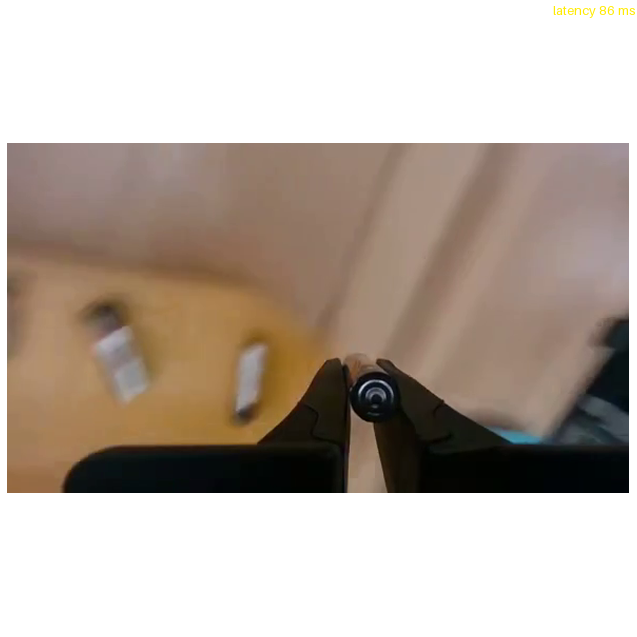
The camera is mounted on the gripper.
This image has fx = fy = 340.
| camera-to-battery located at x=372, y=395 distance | 0.074 meters |
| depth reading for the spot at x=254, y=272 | 0.186 meters |
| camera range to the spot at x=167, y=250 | 0.172 meters |
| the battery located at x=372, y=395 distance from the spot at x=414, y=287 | 0.151 meters |
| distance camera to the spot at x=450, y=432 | 0.062 meters |
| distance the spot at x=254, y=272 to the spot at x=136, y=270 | 0.058 meters |
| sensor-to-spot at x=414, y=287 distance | 0.212 meters |
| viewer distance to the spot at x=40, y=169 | 0.147 meters |
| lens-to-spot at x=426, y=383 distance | 0.247 meters |
